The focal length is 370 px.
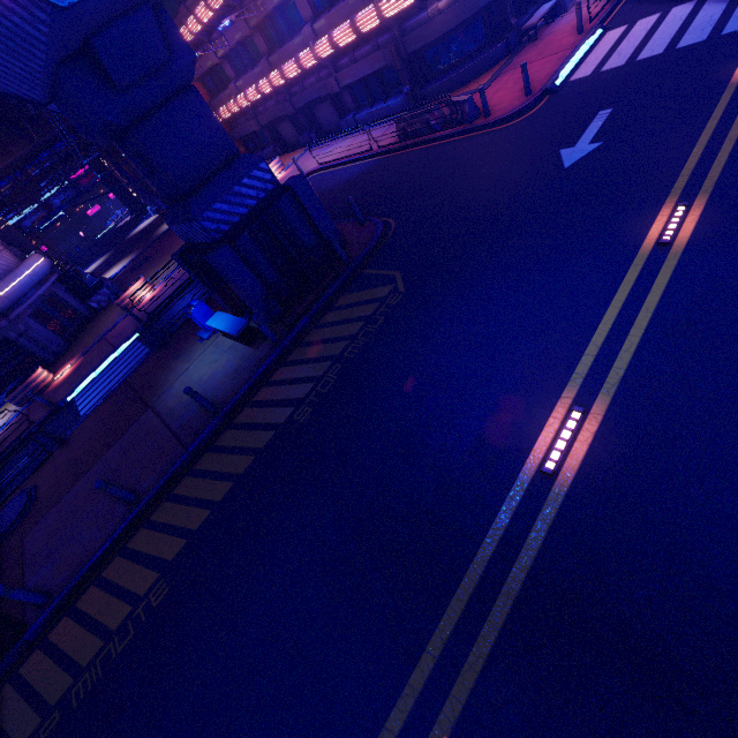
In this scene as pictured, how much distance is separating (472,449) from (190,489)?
690cm

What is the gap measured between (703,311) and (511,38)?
19.3 metres

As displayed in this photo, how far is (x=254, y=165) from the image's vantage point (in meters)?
11.1

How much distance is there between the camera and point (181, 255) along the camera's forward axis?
41.6 ft

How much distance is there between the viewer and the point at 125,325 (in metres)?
20.3

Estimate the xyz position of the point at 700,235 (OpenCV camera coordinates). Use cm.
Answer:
(602, -242, 670)

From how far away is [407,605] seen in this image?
5.16 metres

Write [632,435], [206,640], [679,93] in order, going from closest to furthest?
[632,435]
[206,640]
[679,93]

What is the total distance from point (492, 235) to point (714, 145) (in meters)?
4.72

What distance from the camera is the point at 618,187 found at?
8570 mm

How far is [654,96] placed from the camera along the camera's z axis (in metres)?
10.2

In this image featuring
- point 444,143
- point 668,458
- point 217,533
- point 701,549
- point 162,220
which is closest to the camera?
point 701,549

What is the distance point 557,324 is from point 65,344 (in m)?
28.1

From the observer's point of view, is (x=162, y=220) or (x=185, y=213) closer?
(x=185, y=213)

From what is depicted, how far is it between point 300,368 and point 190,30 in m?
28.8

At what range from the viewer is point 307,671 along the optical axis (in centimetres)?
524

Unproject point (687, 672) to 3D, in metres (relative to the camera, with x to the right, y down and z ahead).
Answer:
(3.13, 2.98, 3.62)

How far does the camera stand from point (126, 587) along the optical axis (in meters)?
7.97

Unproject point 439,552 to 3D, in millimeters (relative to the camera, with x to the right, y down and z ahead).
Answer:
(1037, 2689, 5395)

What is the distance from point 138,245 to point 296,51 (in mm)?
24309

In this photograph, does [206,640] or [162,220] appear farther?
[162,220]

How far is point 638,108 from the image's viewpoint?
10227mm

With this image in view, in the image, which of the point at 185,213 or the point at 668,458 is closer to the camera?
the point at 668,458
